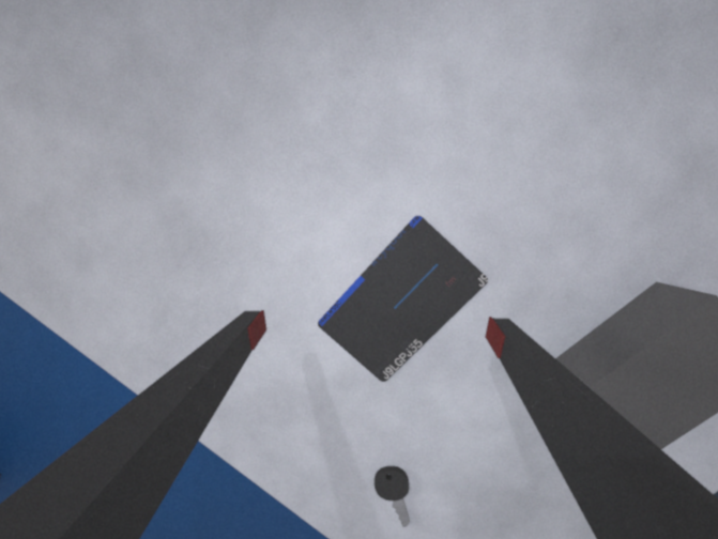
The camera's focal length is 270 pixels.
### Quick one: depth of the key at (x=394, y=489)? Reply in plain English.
The photo places the key at (x=394, y=489) at a depth of 172 millimetres.

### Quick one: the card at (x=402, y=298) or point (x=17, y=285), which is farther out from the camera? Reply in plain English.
From the camera's viewpoint, the farther of point (x=17, y=285) and the card at (x=402, y=298) is point (x=17, y=285).

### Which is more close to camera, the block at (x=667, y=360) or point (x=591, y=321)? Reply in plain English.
Checking the block at (x=667, y=360) against point (x=591, y=321), the one with less depth is the block at (x=667, y=360).

